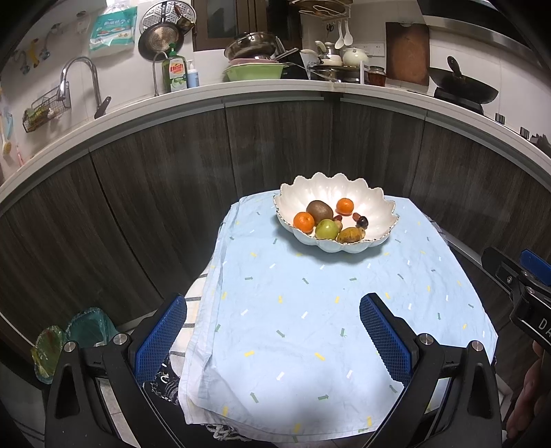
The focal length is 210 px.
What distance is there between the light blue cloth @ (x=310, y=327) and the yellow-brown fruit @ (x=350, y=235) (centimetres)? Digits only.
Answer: 18.6
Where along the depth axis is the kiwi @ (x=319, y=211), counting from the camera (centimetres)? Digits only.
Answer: 45.5
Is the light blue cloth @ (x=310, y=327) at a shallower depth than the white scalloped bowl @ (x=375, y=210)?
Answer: Yes
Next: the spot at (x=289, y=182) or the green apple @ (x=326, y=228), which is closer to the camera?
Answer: green apple @ (x=326, y=228)
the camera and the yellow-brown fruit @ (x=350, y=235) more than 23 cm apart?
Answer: Yes
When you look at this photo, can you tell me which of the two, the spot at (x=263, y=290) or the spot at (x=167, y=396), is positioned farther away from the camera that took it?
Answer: spot at (x=263, y=290)
